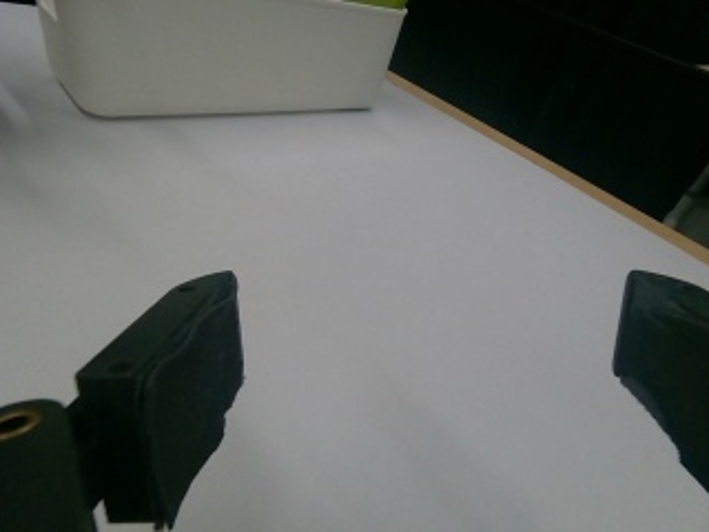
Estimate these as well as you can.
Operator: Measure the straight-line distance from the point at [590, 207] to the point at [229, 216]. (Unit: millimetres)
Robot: 320 millimetres
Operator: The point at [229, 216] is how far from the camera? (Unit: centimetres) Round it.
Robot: 28 centimetres
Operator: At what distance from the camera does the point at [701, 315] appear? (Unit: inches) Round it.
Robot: 3 inches
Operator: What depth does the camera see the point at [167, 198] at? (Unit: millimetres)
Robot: 281 millimetres
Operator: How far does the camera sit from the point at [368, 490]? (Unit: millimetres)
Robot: 170 millimetres
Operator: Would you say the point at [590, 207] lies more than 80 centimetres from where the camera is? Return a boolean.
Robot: False
